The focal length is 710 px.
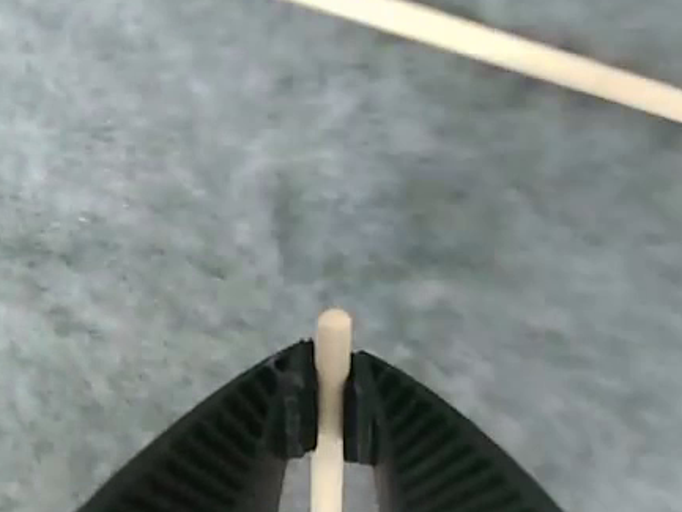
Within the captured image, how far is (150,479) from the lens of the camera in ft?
0.308

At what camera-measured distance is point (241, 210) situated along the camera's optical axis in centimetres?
14.4

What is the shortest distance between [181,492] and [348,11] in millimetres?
85

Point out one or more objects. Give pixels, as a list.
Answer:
- chopstick (333,334)

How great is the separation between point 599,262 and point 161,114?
0.308 ft

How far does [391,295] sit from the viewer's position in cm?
15.1

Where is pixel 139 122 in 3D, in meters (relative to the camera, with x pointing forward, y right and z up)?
(0.139, -0.038, 0.026)

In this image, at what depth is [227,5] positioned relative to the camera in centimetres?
13.0

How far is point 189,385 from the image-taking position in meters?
0.159

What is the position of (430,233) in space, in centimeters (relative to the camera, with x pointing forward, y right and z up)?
(14.6, 1.9, 0.5)

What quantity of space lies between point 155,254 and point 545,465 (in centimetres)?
10.2

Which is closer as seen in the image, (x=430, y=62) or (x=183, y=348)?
(x=430, y=62)

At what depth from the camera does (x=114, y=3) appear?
0.131 meters

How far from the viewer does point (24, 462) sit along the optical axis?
0.165 metres

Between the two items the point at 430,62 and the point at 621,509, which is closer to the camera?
the point at 430,62

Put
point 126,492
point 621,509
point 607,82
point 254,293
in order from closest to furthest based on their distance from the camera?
point 126,492, point 607,82, point 254,293, point 621,509

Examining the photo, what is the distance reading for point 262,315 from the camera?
15.3cm
